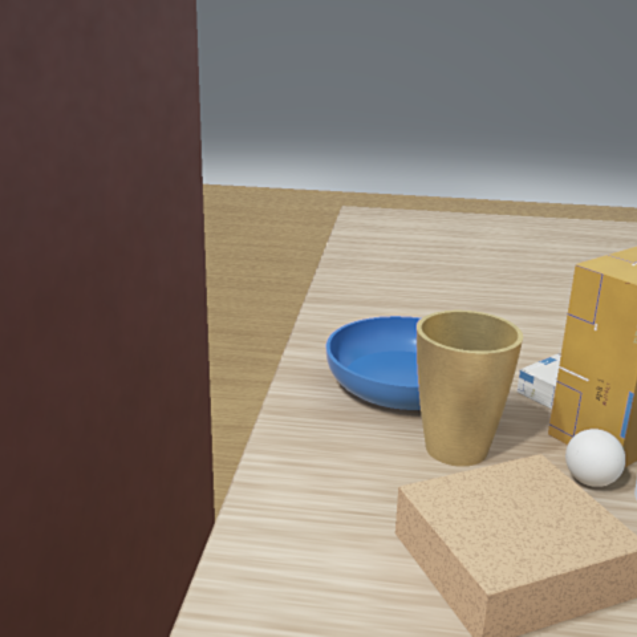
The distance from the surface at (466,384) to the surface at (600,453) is 4.3 inches.
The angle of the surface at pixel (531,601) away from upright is 0°.
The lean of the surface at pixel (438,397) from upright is 8°.
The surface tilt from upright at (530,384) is 0°.
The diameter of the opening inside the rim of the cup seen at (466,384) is 2.8 inches.
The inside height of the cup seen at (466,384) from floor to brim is 3.8 inches.
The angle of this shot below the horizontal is 23°.
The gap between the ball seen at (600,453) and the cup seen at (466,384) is 2.1 inches.
